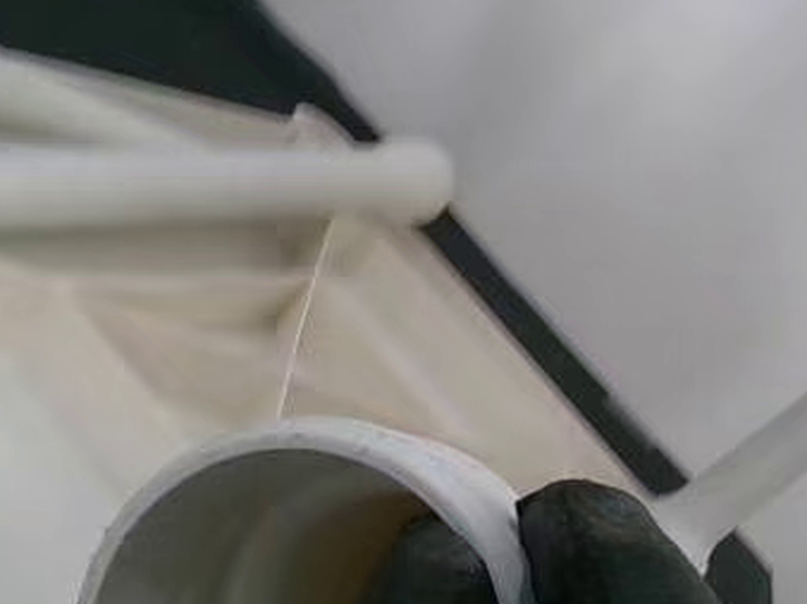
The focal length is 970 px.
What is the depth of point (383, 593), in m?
0.076
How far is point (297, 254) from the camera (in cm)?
42.8
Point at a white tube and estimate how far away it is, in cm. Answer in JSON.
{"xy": [3, 189], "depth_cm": 29.2}
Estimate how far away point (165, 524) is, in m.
0.089
